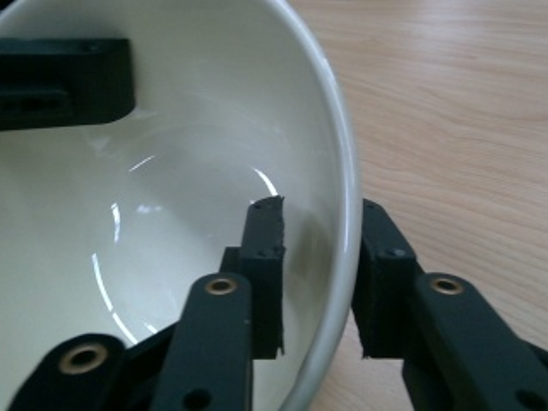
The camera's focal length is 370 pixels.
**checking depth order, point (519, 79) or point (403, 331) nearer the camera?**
Point (403, 331)

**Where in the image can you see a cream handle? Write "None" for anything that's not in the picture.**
None

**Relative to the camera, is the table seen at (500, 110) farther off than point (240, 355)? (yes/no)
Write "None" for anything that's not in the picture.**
Yes

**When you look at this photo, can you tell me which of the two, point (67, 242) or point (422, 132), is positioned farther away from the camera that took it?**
Point (422, 132)

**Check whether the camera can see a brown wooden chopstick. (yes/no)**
No

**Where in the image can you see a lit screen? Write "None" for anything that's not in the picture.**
None

